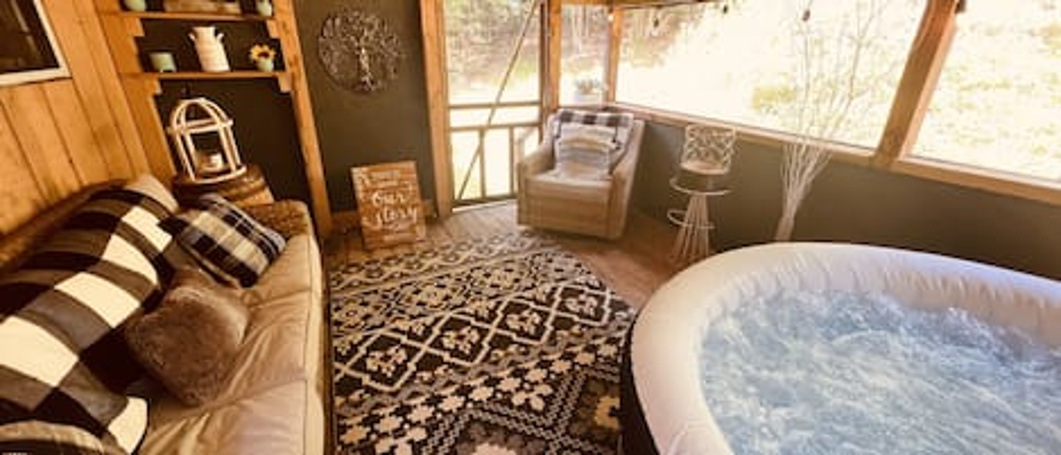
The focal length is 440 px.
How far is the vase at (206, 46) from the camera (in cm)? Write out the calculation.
Edge pixels: (209, 25), (209, 72)
True span ≈ 26.6 cm
Span in pixels = 72 − 25 = 47 px
Distance from the camera = focal length × true span / span in pixels = 440 × 26.6 / 47 = 249.0 cm
